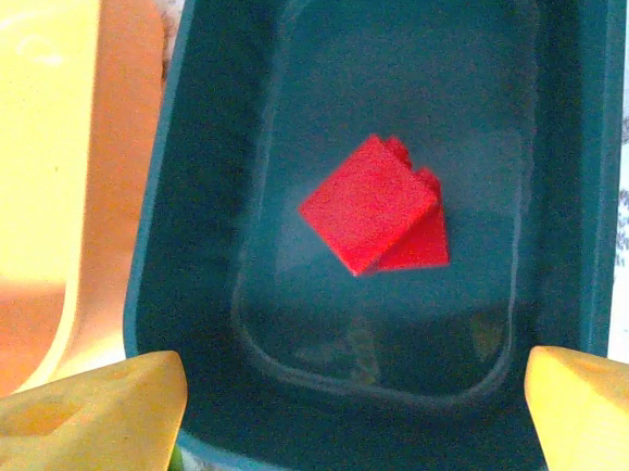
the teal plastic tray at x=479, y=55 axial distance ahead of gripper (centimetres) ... 15
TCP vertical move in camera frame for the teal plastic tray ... up
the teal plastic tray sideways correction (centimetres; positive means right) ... +6
